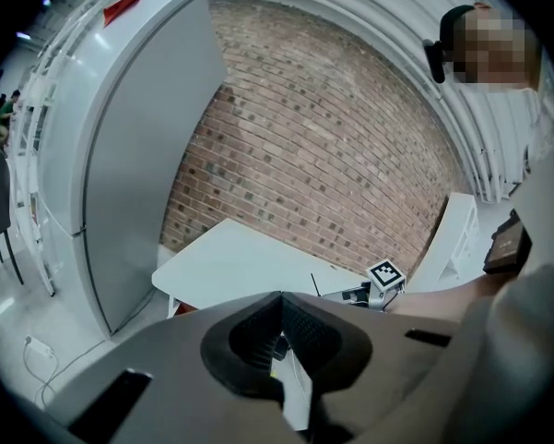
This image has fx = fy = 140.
Estimate how far from the lens point (383, 127) is. Answer: Approx. 73.5 cm.
From the camera's point of view, is point (259, 250) or point (314, 258) farther away? Answer: Point (314, 258).
So how far away from us is point (322, 107) in this picture? Answer: Approx. 69.2 cm.
the depth at point (196, 142)? Answer: Approx. 69.5 cm.
